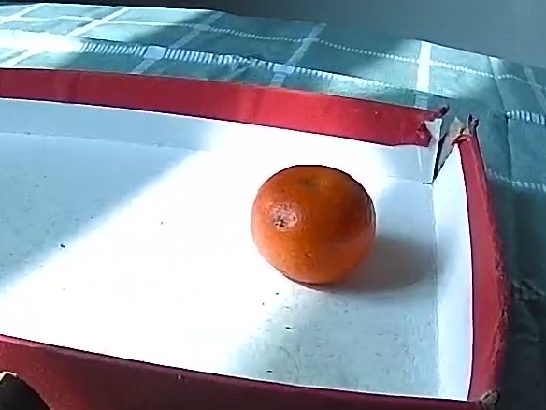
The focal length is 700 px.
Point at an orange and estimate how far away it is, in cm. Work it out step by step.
Position in the image: (314, 214)
Endpoints: (251, 225), (375, 225)
Apparent size = 375 - 251 = 124 px
Actual size ≈ 4.2 cm
Depth = focal length * actual size / apparent size = 700 * 4.2 / 124 = 23.7 cm
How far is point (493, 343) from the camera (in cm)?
16.7
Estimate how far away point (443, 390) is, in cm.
19.3
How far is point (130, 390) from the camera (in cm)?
16.1
